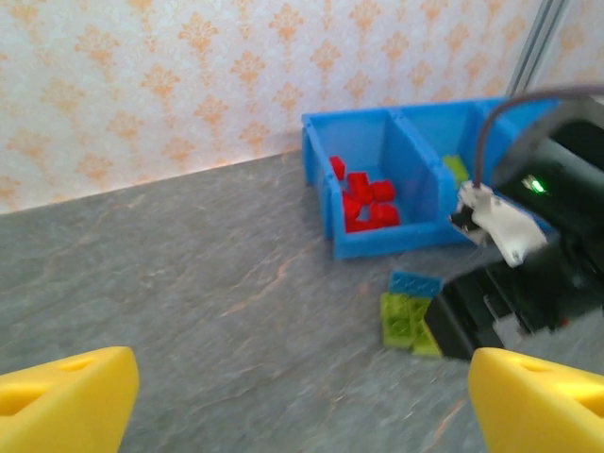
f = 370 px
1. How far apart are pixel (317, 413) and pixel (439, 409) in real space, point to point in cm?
12.5
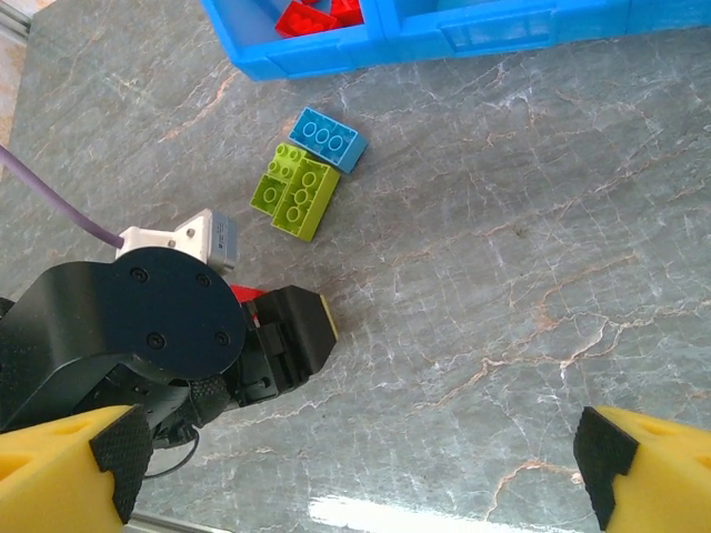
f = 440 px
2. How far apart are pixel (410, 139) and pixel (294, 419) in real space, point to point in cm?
24.4
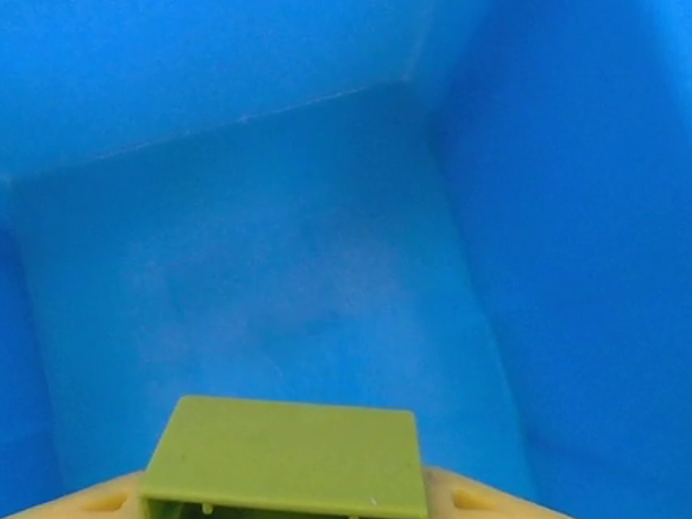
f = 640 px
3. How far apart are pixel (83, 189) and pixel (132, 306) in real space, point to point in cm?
3.8
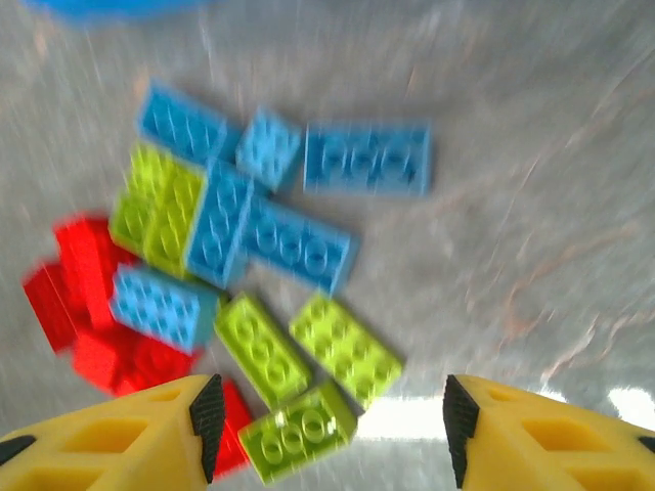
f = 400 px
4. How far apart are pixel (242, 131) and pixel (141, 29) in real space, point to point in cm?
11.8
